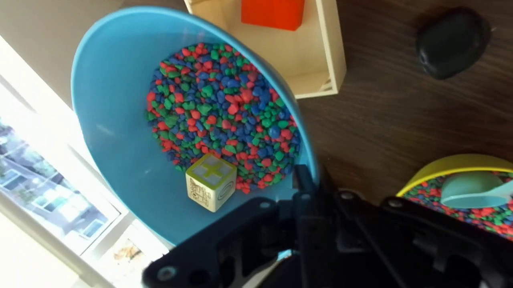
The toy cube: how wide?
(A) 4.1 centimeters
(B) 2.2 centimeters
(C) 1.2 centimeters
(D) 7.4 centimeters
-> A
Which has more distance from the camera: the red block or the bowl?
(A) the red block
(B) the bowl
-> A
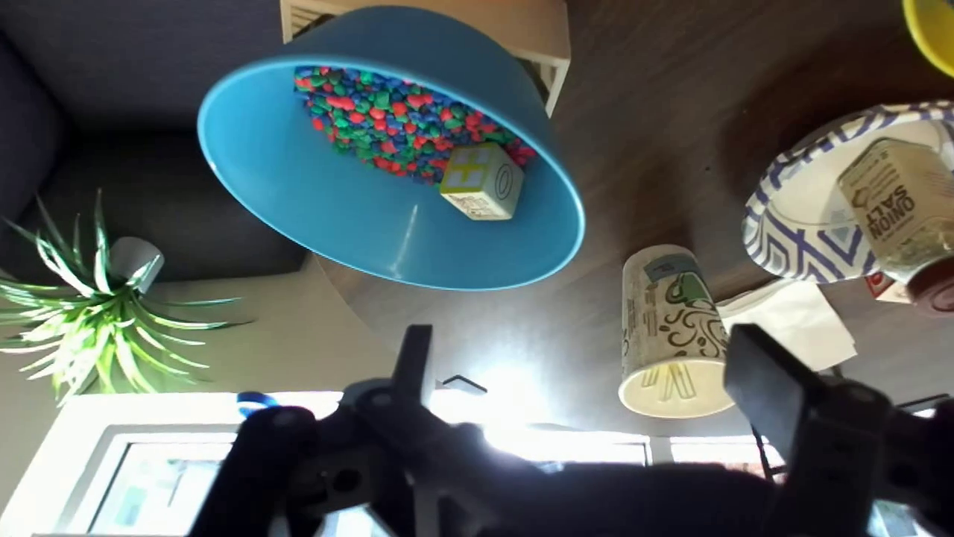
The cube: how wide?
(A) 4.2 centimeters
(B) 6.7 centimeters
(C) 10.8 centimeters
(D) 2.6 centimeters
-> A
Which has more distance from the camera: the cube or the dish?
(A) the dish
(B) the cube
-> A
